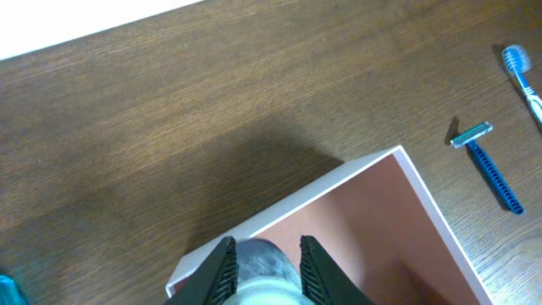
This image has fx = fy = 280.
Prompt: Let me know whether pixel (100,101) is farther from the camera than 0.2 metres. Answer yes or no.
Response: yes

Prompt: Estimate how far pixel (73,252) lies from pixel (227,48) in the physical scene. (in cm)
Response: 24.5 centimetres

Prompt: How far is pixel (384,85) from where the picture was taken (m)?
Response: 0.331 metres

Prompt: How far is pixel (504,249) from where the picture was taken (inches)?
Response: 12.6 inches

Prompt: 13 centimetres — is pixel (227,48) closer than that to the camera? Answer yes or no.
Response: no

